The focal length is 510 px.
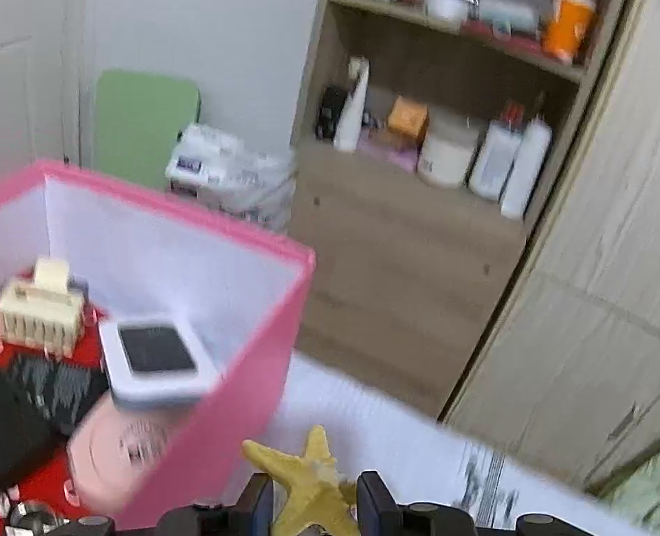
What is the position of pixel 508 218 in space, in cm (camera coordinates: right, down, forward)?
(34.0, -10.4, 96.1)

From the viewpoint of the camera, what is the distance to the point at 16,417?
227mm

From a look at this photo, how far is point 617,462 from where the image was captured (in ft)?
3.343

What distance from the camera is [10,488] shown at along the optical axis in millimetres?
205

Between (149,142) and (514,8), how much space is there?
1072mm

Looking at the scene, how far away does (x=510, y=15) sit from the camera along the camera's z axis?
33.44 inches

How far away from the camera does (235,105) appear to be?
140.4cm

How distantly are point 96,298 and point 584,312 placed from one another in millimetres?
862

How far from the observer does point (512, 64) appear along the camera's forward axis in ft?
3.439

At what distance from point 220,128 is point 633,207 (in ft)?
3.600

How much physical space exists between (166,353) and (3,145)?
1.345m

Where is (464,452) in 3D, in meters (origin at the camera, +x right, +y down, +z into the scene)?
(0.093, 0.123, 0.332)

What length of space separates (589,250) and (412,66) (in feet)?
1.894

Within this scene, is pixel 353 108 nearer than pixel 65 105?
Yes

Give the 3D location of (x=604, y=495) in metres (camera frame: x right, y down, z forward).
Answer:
(0.646, 0.495, 0.999)

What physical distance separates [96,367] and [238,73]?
1.230 m

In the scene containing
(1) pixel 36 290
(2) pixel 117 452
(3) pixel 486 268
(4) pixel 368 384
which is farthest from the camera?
(4) pixel 368 384

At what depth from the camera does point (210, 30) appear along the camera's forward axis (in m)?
1.316

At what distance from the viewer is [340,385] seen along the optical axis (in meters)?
0.357

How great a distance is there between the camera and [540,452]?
1093 mm

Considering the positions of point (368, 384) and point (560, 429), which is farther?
point (368, 384)

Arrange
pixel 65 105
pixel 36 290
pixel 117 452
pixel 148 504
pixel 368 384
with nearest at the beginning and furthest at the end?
pixel 148 504, pixel 117 452, pixel 36 290, pixel 368 384, pixel 65 105
